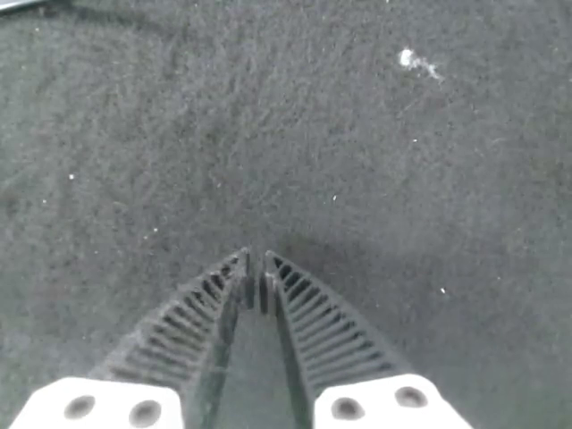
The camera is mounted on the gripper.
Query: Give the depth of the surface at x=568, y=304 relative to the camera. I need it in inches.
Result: 5.3in.
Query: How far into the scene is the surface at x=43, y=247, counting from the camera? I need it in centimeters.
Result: 13.6cm.
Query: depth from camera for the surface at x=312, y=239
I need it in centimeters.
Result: 13.7cm.
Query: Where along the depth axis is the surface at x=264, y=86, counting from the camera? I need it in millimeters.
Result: 139mm.
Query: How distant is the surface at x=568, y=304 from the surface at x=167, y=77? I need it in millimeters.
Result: 155mm.
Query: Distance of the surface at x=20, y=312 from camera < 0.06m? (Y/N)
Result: N.
